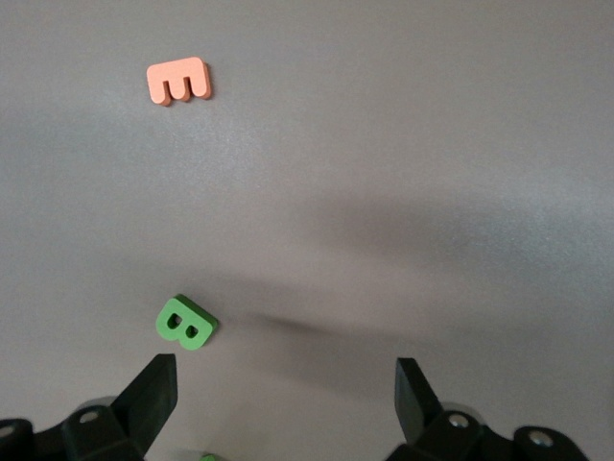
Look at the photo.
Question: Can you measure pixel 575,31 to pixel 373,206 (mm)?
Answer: 133 millimetres

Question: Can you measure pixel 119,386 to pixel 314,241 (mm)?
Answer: 153 millimetres

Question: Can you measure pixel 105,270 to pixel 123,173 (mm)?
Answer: 59 millimetres

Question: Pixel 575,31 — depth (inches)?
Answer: 7.3 inches

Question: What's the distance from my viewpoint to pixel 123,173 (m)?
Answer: 0.212 metres

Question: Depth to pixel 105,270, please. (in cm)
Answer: 22.1 centimetres

